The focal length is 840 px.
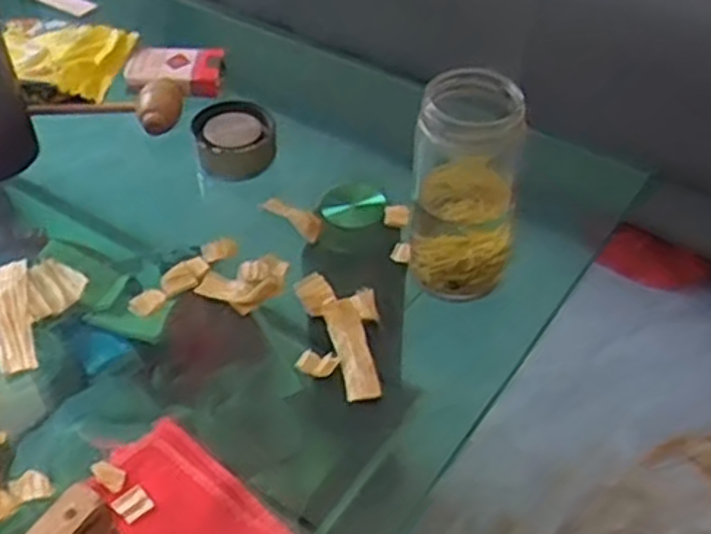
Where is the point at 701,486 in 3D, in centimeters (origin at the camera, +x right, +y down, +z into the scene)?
(42.0, 26.6, 101.1)

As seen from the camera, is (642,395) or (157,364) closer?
(157,364)

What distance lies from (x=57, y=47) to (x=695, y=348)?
93.8 centimetres

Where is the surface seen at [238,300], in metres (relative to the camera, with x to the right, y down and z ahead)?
(-0.081, 0.023, 0.590)

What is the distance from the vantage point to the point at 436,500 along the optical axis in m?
0.88

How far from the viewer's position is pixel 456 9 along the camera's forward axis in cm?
96.1

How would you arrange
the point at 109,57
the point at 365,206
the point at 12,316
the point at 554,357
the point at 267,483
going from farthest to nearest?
1. the point at 554,357
2. the point at 267,483
3. the point at 109,57
4. the point at 365,206
5. the point at 12,316

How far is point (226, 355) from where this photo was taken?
800 millimetres

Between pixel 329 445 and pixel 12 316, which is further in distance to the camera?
pixel 329 445

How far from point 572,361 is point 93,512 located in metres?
0.89

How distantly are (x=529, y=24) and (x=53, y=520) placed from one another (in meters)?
0.66

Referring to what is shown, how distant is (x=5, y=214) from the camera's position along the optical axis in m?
1.03

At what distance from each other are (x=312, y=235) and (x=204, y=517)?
237mm

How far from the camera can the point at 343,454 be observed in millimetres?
850

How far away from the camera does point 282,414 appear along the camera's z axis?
2.718 feet

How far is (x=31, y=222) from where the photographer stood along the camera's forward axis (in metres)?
1.08

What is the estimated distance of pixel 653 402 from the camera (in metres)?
1.21

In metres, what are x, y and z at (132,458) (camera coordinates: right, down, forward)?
(-0.131, 0.112, 0.501)

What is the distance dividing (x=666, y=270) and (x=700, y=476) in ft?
1.18

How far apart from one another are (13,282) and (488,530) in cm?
55.0

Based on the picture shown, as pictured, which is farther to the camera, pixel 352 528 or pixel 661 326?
pixel 661 326

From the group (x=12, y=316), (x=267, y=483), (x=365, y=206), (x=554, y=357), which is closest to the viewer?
(x=12, y=316)

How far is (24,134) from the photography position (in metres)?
0.69
